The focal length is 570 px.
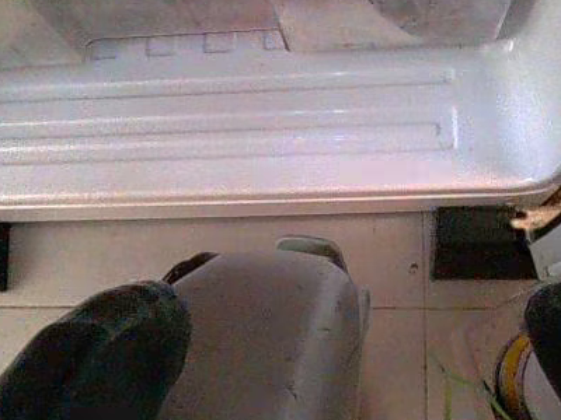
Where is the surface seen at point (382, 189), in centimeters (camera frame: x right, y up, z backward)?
(7.4, 1.5, -40.4)

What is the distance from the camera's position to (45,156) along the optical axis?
47.2 centimetres

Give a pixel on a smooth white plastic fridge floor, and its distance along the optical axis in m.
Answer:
[215,140], 0.434 m

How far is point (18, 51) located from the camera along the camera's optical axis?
0.467 metres

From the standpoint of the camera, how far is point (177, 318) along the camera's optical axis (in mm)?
96

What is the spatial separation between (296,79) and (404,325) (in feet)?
0.716

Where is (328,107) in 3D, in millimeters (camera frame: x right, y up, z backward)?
(36, 75, -414)

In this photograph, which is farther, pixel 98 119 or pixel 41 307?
pixel 41 307

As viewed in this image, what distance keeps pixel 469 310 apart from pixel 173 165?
0.263 metres

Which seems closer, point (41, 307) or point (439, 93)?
point (439, 93)

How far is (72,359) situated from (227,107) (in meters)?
0.376

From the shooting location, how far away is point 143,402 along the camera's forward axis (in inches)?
3.34

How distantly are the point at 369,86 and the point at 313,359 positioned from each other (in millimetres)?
307

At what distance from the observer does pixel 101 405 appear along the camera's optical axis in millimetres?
72

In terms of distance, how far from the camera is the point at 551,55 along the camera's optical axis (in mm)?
366

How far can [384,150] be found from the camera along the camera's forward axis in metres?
0.400

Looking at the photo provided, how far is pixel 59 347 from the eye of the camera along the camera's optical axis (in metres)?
0.073
